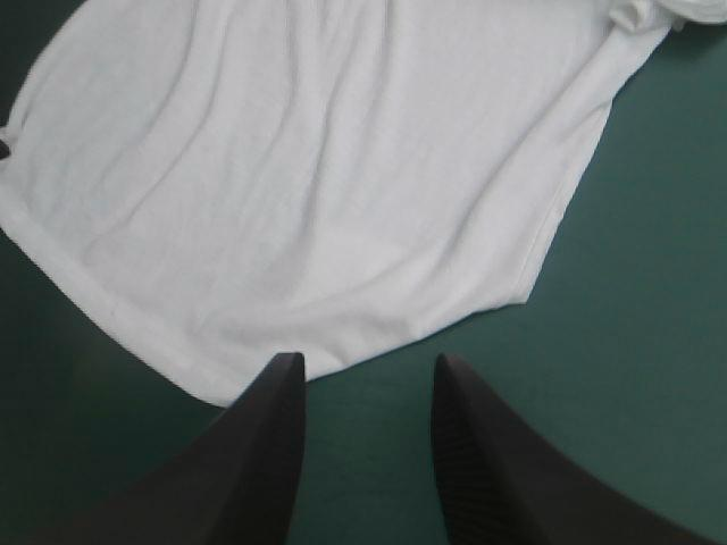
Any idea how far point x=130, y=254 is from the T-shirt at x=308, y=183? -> 0.132 m
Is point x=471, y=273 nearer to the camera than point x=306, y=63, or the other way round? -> Point x=471, y=273
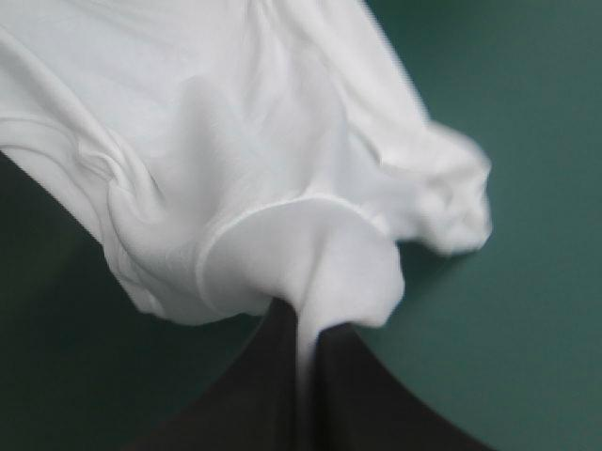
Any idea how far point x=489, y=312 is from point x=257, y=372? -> 0.311 m
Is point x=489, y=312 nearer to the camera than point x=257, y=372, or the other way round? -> Point x=257, y=372
